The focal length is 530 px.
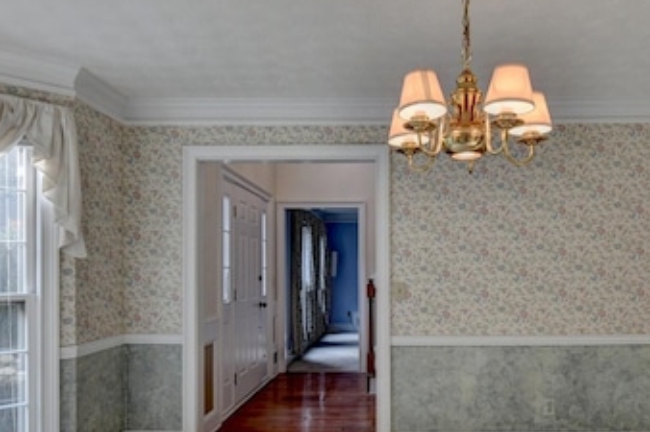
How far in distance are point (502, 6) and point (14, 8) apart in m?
2.27

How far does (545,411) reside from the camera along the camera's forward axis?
3.57 m

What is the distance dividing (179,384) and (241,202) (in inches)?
87.1

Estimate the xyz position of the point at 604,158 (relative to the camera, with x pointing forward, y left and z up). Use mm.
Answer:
(3703, -1984, 396)

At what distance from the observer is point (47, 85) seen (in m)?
3.30

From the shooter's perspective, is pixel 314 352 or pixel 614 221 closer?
pixel 614 221

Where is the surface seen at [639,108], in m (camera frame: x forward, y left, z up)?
(3.68, -2.21, 0.74)

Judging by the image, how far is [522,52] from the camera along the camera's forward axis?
9.73 feet

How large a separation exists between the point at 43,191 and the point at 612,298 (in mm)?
3738

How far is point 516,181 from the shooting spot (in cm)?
373

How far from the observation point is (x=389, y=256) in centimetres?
377

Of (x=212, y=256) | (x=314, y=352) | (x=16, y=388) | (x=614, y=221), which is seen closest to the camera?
(x=16, y=388)

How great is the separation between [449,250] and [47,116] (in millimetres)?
2665

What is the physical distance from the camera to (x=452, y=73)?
3.25 meters

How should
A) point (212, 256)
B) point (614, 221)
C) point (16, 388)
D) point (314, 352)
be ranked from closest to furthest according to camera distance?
point (16, 388), point (614, 221), point (212, 256), point (314, 352)

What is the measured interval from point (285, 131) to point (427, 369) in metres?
1.98

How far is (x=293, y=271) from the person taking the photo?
787 cm

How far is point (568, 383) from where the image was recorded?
3.58m

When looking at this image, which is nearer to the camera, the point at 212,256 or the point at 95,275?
the point at 95,275

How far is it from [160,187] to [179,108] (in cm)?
57

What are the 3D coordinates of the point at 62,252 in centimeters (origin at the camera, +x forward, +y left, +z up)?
(324, 155, -23)

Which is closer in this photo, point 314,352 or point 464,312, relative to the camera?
point 464,312

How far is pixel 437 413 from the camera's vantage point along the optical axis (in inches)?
143
